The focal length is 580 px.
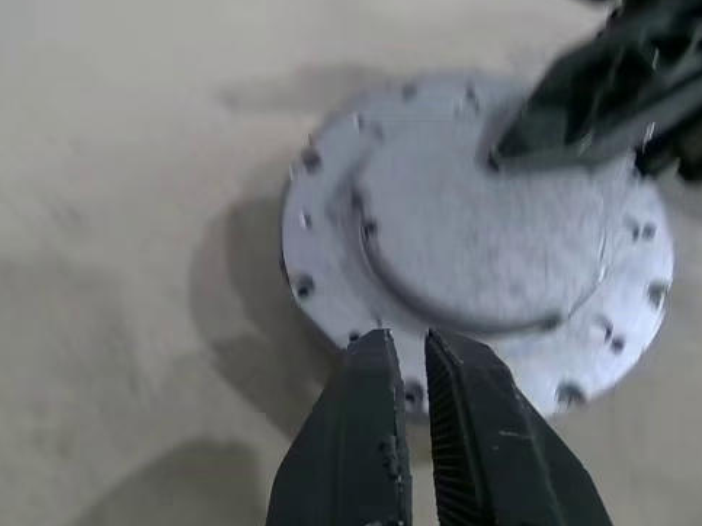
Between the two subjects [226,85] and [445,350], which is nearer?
[445,350]

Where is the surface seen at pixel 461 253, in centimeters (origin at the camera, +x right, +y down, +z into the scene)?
(2.5, -0.2, 12.8)

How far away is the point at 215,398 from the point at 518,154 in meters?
0.09

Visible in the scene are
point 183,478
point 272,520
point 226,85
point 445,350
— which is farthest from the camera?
point 226,85

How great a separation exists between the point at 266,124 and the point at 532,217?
109 mm

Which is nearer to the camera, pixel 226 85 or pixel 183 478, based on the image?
pixel 183 478

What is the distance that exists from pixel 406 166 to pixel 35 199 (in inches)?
4.24

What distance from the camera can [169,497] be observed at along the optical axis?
125 mm

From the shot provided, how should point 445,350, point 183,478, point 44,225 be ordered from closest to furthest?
1. point 445,350
2. point 183,478
3. point 44,225

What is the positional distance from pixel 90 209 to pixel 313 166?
69mm

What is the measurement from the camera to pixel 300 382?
0.15m

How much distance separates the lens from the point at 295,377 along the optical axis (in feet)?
0.48

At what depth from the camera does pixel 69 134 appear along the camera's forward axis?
0.18m

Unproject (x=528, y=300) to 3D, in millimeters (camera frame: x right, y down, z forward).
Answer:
(38, 8, 124)

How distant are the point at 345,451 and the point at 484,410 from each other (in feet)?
0.06

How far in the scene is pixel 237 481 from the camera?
130 millimetres

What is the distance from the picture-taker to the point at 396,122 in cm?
14.8

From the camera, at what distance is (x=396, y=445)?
6.6 cm

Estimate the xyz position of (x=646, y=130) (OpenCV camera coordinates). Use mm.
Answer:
(67, -30, 130)

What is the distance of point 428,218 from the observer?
0.434 ft

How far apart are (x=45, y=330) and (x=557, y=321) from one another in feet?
0.41

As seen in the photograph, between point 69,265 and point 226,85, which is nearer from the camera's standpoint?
point 69,265

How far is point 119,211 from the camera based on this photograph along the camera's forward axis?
16.8 centimetres
